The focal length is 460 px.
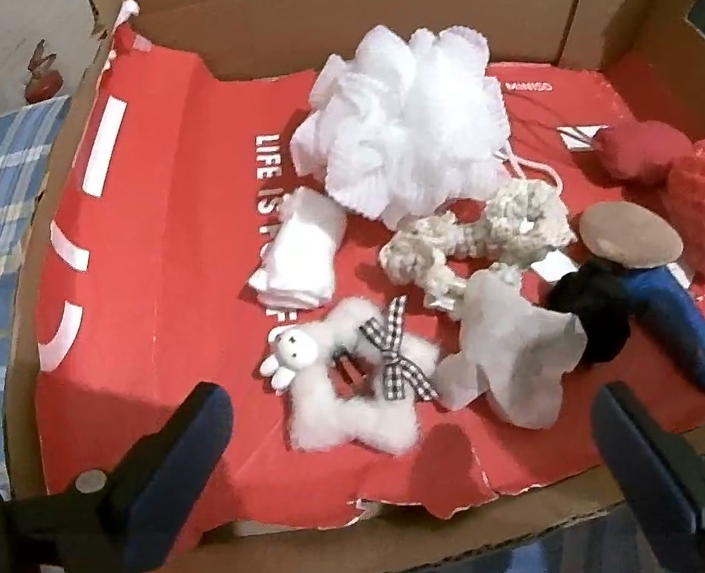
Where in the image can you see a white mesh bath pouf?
(410, 130)

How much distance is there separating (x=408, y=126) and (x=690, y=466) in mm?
141

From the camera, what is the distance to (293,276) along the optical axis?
0.176 meters

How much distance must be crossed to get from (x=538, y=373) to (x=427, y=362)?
4.1 centimetres

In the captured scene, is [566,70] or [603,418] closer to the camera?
[603,418]

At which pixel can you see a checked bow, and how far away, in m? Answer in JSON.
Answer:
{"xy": [390, 346], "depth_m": 0.164}

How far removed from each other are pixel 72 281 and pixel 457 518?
0.536 feet

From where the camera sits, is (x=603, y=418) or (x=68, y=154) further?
(x=68, y=154)

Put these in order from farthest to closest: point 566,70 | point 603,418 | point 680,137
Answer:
point 566,70 > point 680,137 > point 603,418

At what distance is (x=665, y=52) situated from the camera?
231 mm

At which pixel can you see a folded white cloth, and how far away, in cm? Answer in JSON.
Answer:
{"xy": [302, 256], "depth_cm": 18.1}

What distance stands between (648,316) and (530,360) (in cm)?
7.7

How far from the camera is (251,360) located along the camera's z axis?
178mm

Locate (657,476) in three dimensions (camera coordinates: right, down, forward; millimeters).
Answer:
(57, 38, 67)

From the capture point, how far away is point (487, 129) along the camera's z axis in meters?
0.165

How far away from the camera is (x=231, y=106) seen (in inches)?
9.82

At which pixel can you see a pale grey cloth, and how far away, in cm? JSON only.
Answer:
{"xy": [506, 353], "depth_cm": 15.3}

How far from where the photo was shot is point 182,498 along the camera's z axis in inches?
3.35

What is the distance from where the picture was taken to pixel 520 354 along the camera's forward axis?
0.154 m

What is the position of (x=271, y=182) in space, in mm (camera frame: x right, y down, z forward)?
(-41, -51, 223)

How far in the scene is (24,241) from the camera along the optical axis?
0.413 ft
